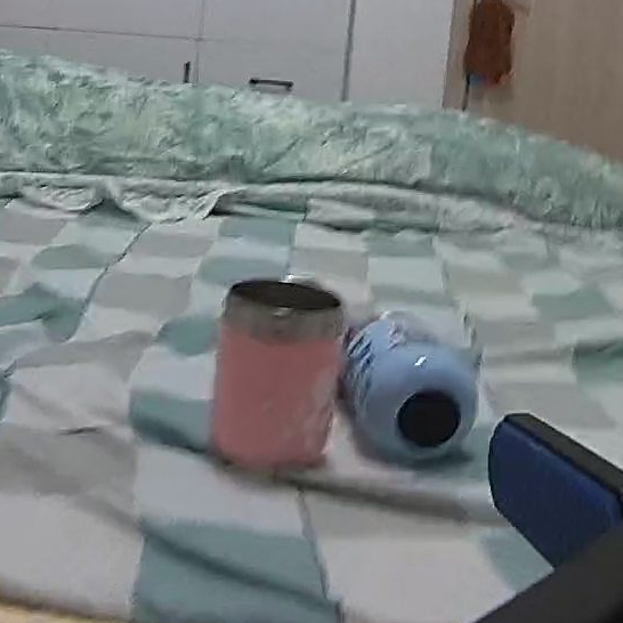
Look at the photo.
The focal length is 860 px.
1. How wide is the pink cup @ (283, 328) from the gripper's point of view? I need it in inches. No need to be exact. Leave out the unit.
3
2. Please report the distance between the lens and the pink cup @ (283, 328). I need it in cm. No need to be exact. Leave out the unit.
51
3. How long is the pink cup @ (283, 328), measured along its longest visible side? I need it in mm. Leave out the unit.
124
